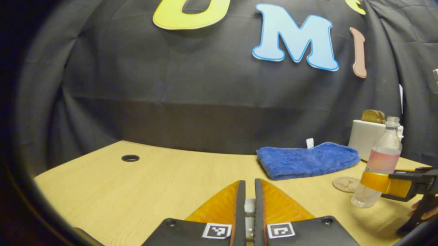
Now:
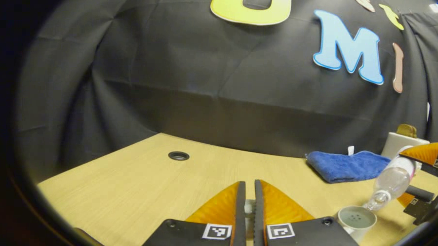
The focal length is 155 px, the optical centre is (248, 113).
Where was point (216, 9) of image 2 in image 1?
[157, 20]
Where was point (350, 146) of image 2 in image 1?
[309, 139]
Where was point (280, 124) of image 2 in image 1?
[224, 122]
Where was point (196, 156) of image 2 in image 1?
[146, 158]
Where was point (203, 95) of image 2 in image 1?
[149, 102]
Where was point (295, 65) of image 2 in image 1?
[233, 61]
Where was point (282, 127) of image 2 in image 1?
[226, 125]
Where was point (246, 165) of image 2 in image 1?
[188, 165]
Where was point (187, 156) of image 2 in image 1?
[138, 158]
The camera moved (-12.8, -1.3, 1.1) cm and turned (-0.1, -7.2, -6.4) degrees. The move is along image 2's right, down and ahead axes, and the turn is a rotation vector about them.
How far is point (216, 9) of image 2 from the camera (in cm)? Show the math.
Same point in image 1: (157, 20)
Lens distortion: too large to triangulate
Depth ≈ 45.0 cm
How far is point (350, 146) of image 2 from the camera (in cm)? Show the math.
Same point in image 1: (309, 139)
Lens distortion: too large to triangulate
Depth ≈ 53.3 cm
